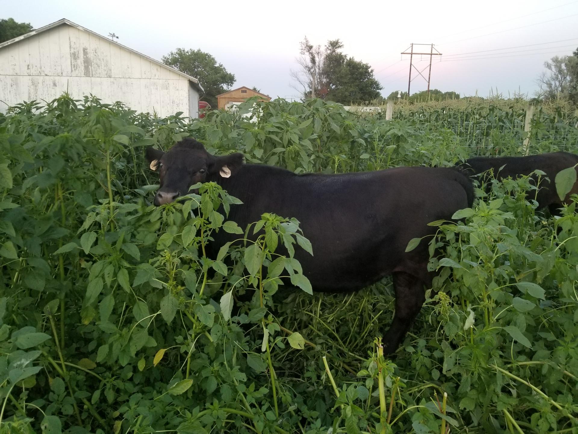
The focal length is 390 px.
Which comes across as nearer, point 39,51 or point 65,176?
point 65,176

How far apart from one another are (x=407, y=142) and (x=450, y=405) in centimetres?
328

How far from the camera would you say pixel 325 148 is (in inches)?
181

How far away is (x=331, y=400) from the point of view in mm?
2799

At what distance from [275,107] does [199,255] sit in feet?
6.93

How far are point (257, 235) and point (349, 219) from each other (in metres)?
0.76

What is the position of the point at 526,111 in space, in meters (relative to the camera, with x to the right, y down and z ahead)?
(5.57, -2.48, 9.23)

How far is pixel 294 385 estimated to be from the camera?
2955 millimetres

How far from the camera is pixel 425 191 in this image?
3.26m

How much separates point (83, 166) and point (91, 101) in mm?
1761

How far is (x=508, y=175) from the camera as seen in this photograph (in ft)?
18.5

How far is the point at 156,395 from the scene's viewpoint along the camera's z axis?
6.59ft

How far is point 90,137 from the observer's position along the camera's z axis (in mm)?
2320

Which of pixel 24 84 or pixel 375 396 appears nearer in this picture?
pixel 375 396

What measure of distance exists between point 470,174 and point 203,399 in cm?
465

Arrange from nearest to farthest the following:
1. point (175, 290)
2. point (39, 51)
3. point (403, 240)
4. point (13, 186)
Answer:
1. point (175, 290)
2. point (13, 186)
3. point (403, 240)
4. point (39, 51)

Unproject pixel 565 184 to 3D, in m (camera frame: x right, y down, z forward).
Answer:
(1.40, -0.17, 1.99)

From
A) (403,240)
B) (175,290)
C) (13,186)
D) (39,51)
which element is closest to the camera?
(175,290)

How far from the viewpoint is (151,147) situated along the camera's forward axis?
4.23m

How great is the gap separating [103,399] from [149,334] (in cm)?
51

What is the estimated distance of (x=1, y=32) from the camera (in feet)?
123

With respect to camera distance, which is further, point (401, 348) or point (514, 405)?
point (401, 348)

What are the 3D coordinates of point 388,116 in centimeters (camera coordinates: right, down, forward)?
(280, -280, 1102)
